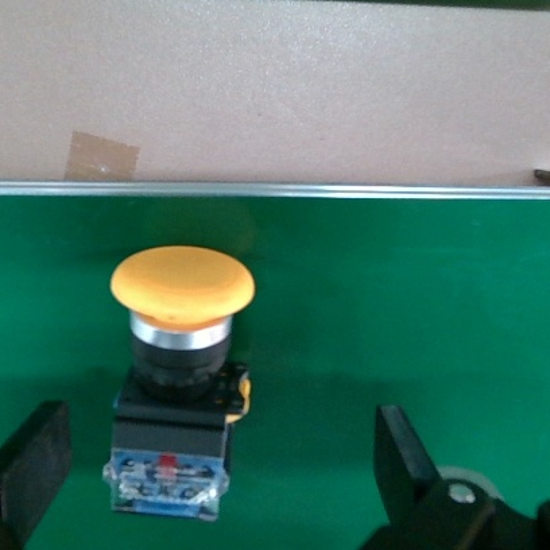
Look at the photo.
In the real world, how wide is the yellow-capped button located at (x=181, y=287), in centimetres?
4.0 cm.
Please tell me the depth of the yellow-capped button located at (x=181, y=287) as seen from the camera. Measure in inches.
5.6 in.
